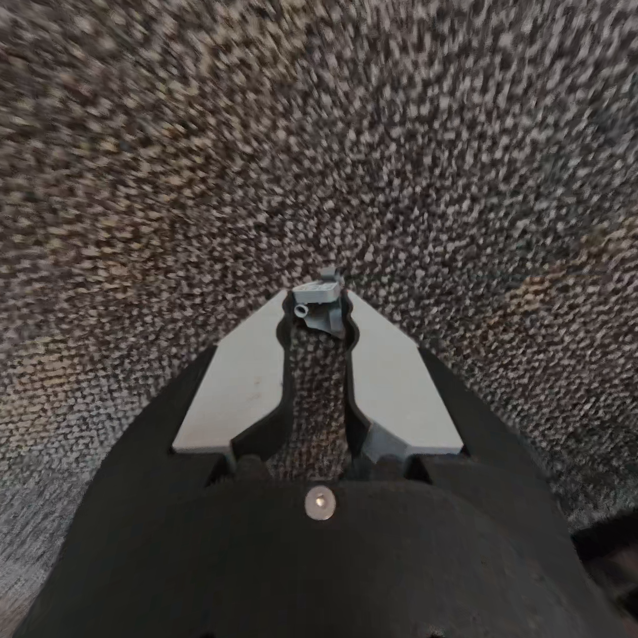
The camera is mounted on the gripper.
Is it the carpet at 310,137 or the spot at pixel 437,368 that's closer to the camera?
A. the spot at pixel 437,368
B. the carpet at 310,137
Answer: A
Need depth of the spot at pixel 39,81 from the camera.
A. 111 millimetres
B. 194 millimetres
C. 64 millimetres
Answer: A
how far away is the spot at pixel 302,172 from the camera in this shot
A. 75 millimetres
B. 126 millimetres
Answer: B
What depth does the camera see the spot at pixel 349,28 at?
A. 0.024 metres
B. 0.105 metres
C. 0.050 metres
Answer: B
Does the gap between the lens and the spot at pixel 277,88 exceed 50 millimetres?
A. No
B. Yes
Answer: B
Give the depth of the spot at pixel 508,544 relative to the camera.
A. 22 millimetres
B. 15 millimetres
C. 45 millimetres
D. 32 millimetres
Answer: C
